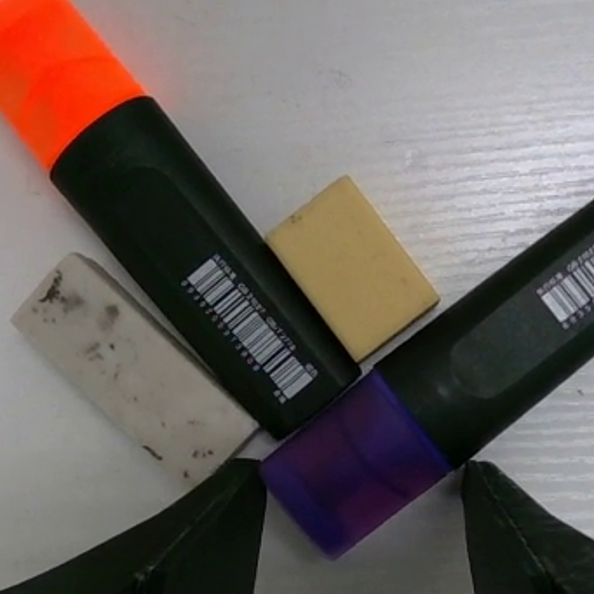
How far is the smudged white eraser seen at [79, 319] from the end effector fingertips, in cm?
6.7 cm
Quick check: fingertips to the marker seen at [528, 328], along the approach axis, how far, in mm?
13 mm
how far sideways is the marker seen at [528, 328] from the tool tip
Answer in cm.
Right by 3.3 cm
